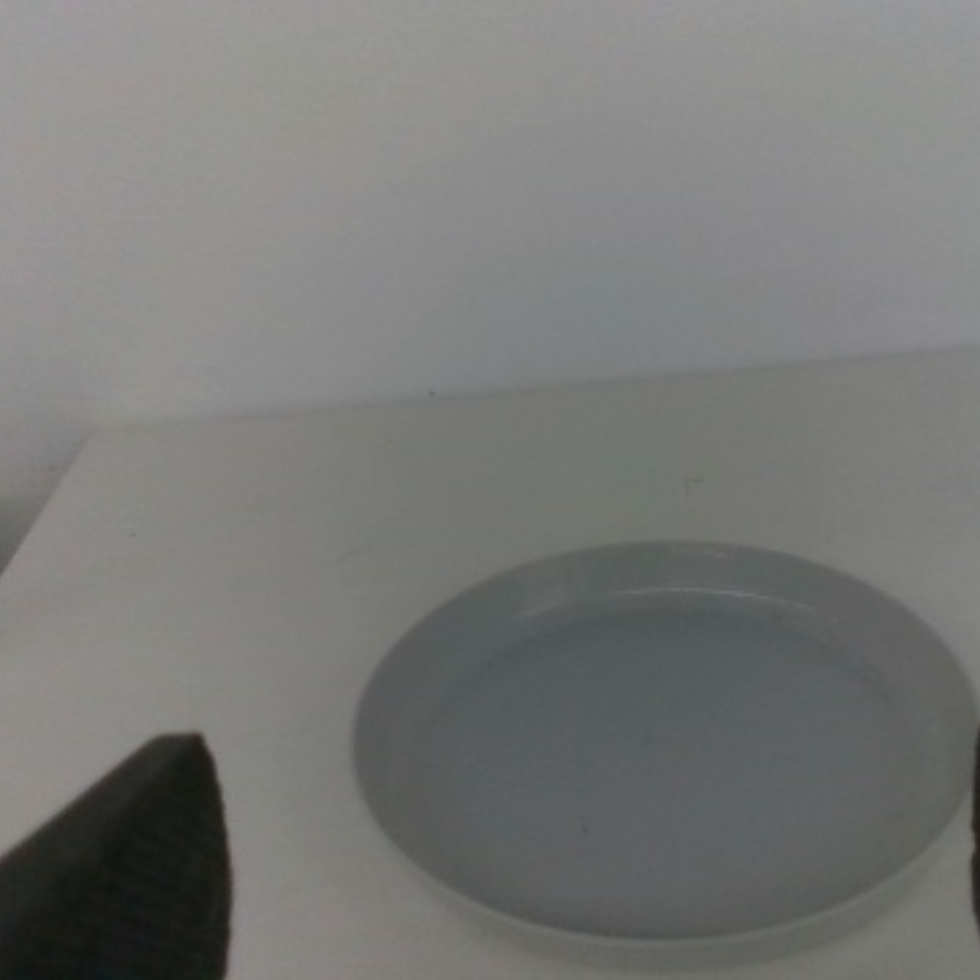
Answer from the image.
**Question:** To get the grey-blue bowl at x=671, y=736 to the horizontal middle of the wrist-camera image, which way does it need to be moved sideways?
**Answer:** left

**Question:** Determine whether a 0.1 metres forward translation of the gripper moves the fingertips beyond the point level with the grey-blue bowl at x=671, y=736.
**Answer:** No.

